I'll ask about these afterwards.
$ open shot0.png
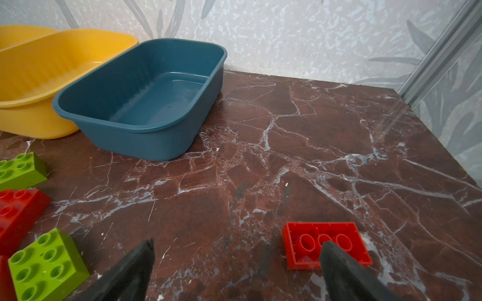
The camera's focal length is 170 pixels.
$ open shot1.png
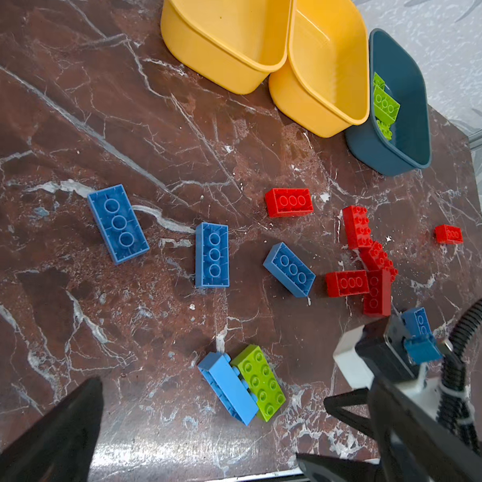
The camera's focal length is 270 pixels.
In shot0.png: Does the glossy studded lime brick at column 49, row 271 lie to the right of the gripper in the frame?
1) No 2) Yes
1) No
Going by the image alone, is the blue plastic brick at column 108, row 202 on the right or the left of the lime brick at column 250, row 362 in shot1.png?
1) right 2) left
2) left
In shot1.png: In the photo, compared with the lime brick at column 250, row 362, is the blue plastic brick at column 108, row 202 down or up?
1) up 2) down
1) up
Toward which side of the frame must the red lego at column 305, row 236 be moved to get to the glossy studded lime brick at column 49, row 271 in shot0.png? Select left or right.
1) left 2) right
1) left
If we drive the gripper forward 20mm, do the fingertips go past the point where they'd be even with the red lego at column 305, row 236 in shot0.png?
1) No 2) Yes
1) No
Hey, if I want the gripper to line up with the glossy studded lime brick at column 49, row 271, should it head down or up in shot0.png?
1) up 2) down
2) down
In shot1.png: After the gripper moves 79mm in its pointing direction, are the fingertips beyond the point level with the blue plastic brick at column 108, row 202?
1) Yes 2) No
2) No
